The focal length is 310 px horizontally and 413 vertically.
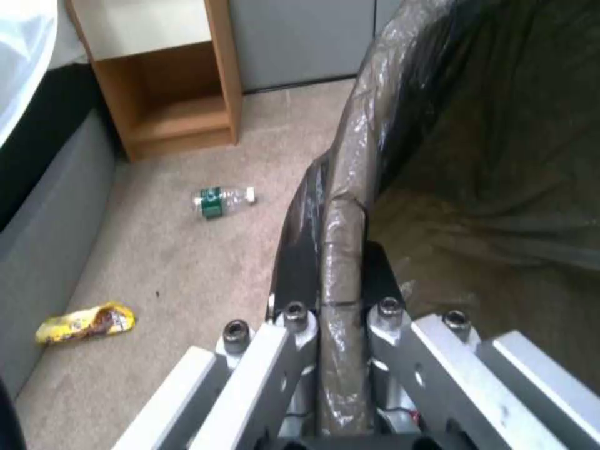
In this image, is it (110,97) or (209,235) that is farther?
(110,97)

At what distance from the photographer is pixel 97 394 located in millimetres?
604

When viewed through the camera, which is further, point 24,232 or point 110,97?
point 110,97

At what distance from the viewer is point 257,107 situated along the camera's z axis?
4.063ft

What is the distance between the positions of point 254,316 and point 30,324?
0.47 m

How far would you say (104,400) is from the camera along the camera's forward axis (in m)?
0.60

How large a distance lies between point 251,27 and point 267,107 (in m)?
0.23

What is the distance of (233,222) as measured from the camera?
86.0 cm

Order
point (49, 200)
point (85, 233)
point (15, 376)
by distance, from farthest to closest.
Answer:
1. point (85, 233)
2. point (49, 200)
3. point (15, 376)

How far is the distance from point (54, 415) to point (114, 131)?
28.78 inches

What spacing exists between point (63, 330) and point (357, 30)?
1192 millimetres

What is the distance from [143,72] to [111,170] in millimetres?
353

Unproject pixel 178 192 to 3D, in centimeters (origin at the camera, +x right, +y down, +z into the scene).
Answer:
(-37.8, -8.8, 96.4)

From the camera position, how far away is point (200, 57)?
1211 millimetres

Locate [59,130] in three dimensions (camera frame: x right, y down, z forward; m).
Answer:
(-0.613, -0.191, 0.781)

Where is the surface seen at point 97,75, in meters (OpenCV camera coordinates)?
(-0.610, -0.350, 0.923)

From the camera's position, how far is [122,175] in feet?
3.45

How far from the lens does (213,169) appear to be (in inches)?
40.21

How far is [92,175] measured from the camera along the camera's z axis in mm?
892

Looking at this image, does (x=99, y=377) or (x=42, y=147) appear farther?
(x=42, y=147)

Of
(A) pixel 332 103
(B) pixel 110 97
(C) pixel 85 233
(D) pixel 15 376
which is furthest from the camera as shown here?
(A) pixel 332 103

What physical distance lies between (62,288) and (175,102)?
0.67 m

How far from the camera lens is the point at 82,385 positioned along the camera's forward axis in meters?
0.62
